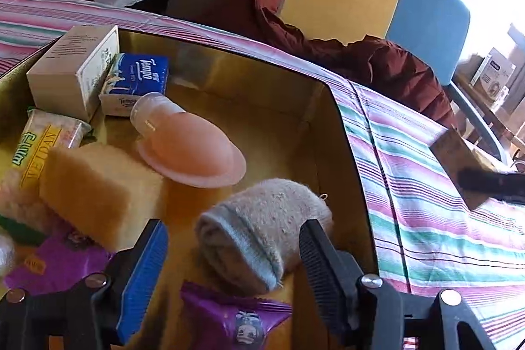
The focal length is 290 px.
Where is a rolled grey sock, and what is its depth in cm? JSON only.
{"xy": [263, 233], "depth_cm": 13.9}
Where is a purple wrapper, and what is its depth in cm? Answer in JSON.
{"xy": [234, 340], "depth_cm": 10.1}
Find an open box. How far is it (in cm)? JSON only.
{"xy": [263, 111], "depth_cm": 30.3}
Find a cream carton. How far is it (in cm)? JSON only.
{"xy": [70, 68], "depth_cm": 18.6}
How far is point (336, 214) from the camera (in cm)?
19.1
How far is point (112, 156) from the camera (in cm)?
15.1
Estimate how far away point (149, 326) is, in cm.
12.9
